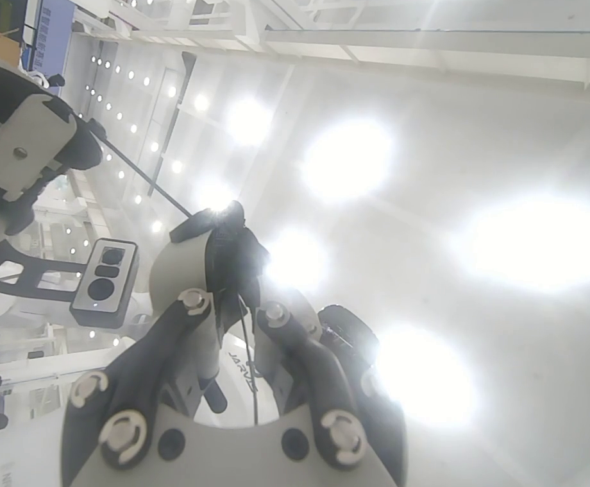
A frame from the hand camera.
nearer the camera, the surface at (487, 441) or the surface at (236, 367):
the surface at (236, 367)
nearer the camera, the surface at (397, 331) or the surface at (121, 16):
the surface at (397, 331)
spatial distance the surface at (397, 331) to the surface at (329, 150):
2.46m
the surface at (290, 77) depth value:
4.52m
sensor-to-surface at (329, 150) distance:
4.09m
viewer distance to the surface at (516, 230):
3.11m
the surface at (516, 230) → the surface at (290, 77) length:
3.54m
